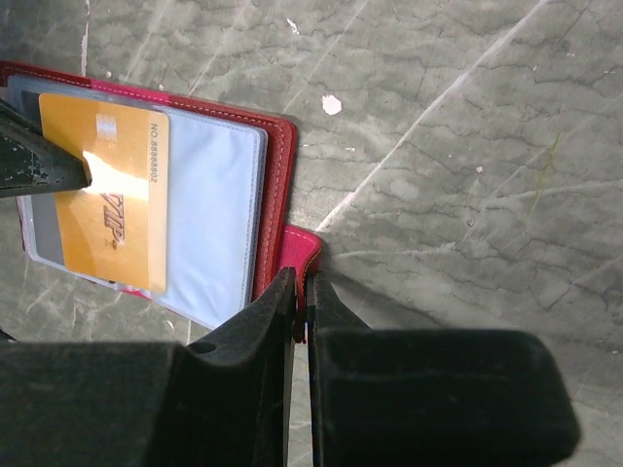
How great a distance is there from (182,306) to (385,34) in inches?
5.65

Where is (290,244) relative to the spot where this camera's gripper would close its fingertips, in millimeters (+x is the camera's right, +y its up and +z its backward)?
(-9, 11, -8)

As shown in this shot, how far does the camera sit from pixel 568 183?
11.8 centimetres

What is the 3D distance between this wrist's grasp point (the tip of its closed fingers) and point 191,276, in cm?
5.9

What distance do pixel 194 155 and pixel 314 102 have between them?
0.053 meters

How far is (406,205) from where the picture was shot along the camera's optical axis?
138 millimetres

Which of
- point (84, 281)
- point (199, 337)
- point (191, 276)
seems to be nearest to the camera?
point (191, 276)

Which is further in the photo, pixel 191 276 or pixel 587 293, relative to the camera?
pixel 191 276

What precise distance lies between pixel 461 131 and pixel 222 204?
9.4cm

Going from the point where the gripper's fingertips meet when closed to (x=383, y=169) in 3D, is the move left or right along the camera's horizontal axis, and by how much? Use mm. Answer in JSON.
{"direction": "right", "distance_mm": 26}

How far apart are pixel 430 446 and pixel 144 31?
0.585ft

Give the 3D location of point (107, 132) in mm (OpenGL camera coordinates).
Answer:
(-89, 41, -161)

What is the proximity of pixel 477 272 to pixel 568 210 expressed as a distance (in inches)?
1.37

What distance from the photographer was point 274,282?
0.427 ft

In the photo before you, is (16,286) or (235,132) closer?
(235,132)

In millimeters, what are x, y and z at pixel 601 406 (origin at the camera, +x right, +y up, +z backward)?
(100, -62, -134)

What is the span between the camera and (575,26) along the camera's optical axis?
10.6 cm

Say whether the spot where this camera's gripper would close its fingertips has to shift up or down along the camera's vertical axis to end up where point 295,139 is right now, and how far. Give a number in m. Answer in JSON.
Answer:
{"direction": "up", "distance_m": 0.051}

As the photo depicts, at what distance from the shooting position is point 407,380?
3.1 centimetres

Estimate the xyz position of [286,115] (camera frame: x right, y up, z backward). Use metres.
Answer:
(-0.012, 0.043, -0.144)

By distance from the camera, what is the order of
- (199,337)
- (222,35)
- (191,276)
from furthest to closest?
(199,337) > (191,276) > (222,35)

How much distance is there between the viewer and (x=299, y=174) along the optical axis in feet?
0.489

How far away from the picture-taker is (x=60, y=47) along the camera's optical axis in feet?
0.565

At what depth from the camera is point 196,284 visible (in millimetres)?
173

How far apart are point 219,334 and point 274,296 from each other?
3.0 cm

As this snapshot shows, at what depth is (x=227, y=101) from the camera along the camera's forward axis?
0.494ft

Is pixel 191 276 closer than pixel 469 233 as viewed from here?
No
